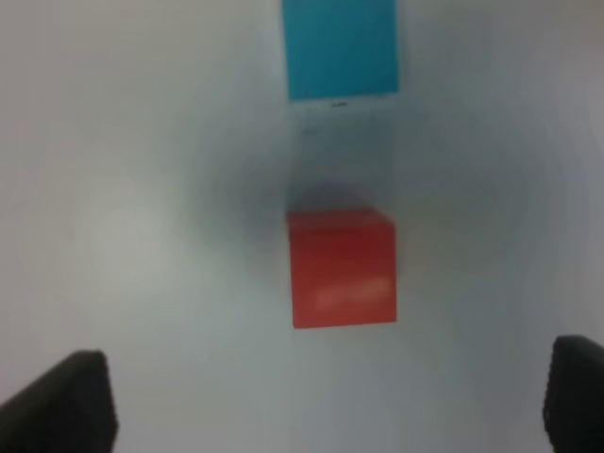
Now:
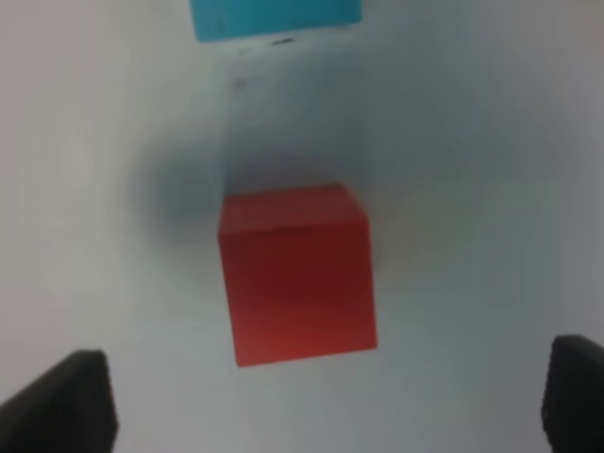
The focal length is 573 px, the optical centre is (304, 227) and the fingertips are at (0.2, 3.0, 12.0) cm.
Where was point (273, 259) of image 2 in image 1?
[327, 250]
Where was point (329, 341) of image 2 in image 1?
[362, 313]
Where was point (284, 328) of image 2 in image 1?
[330, 301]
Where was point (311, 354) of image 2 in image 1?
[348, 322]
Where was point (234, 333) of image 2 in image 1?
[294, 302]
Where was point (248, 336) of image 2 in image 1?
[304, 305]
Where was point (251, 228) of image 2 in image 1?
[313, 227]
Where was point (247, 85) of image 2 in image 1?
[312, 135]
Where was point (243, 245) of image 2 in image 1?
[307, 239]
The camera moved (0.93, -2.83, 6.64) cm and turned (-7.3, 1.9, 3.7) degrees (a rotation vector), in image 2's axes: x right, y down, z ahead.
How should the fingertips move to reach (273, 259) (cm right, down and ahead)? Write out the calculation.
Match in image 1: (327, 250)
Lens distortion: small
With the camera's turn undone = (327, 250) rotated by (7.3, -1.9, -3.7) degrees = (307, 176)
Shift in y = 176 - 259 = -83 px
Pixels from centre = 176 - 227 = -51 px
Depth = (focal length * move down - pixels from centre * move ahead) / shift = (573 * (-2.83) - (-51) * 6.64) / (-83) = (-1621.59 - (-338.64)) / (-83) = -1282.95 / (-83) = 15.5 cm
Right of the camera = (x - centre x) * depth / focal length = (273 - 304) * 15.5 / 573 = -0.8 cm
Down from the camera = (y - centre y) * depth / focal length = (259 - 227) * 15.5 / 573 = 0.9 cm
Offset = (right, down, depth) - fingertips = (-0.8, 0.9, 15.5) - (0.2, 3.0, 12.0) = (-1.0, -2.1, 3.5) cm
Between the fingers? no
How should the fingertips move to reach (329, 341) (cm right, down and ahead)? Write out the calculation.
Match in image 1: (362, 313)
Lens distortion: small
With the camera's turn undone = (362, 313) rotated by (7.3, -1.9, -3.7) degrees = (345, 236)
Shift in y = 236 - 341 = -105 px
Pixels from centre = 236 - 227 = 9 px
Depth = (focal length * move down - pixels from centre * move ahead) / shift = (573 * (-2.83) - 9 * 6.64) / (-105) = (-1621.59 - 59.76) / (-105) = -1681.35 / (-105) = 16.0 cm
Right of the camera = (x - centre x) * depth / focal length = (329 - 304) * 16.0 / 573 = 0.7 cm
Down from the camera = (y - centre y) * depth / focal length = (341 - 227) * 16.0 / 573 = 3.2 cm
Offset = (right, down, depth) - fingertips = (0.7, 3.2, 16.0) - (0.2, 3.0, 12.0) = (0.5, 0.2, 4.0) cm
Between the fingers? no
